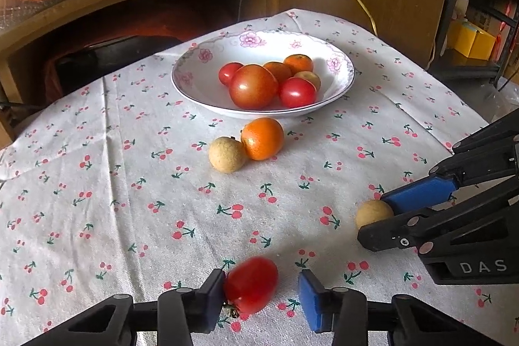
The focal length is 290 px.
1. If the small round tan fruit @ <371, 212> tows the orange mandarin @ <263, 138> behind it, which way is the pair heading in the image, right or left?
right
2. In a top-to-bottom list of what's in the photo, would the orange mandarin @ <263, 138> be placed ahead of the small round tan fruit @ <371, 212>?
yes
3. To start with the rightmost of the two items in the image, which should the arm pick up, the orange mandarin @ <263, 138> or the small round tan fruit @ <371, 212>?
the small round tan fruit
